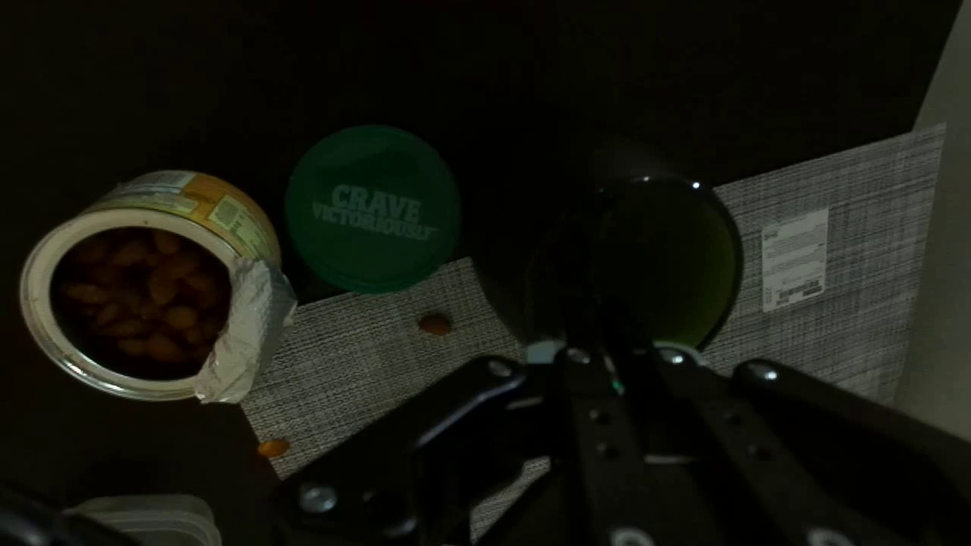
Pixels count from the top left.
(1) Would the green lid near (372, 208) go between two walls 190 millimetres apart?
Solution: yes
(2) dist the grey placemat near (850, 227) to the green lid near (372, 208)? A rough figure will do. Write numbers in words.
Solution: two hundred ninety-three millimetres
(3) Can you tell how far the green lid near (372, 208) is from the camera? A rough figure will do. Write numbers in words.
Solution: two hundred seventy-six millimetres
